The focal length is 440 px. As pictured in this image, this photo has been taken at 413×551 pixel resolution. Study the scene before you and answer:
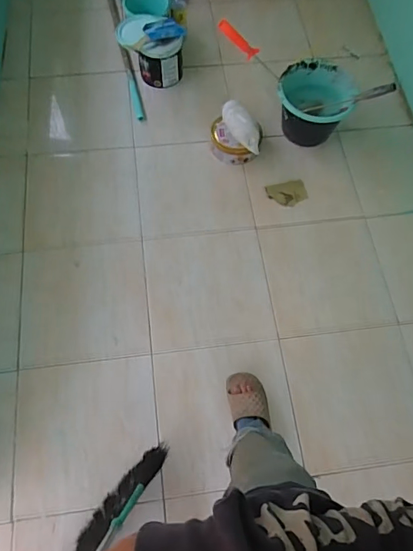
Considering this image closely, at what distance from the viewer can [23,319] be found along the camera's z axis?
1.36 meters

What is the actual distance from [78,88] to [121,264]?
0.92 metres

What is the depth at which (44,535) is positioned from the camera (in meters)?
1.11

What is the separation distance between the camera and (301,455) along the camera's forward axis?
1.21m

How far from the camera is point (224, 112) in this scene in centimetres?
163.5

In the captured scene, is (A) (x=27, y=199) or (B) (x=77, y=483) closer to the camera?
(B) (x=77, y=483)

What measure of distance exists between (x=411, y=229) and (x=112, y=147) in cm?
114.1

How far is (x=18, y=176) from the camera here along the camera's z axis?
159.5 cm

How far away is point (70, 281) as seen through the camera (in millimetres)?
1403

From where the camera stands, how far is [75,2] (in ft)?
7.03

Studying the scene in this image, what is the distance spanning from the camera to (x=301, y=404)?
1.27 m

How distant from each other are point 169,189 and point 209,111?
1.264 feet

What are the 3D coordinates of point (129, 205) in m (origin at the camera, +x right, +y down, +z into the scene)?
(-0.279, -0.254, 1.573)

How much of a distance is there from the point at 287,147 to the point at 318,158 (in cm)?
12.3

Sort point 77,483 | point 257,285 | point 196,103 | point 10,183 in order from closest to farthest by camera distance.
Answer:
point 77,483
point 257,285
point 10,183
point 196,103

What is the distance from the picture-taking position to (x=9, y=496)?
1.15m

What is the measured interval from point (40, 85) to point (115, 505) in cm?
165.9

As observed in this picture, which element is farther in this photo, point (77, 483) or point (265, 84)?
point (265, 84)

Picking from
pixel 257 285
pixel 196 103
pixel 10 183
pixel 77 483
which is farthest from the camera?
pixel 196 103

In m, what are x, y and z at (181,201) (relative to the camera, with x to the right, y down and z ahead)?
(-0.091, -0.268, 1.578)

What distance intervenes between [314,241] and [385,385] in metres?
0.52

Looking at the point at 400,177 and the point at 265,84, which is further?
the point at 265,84

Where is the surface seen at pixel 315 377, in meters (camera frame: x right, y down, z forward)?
(0.325, 0.304, 1.302)
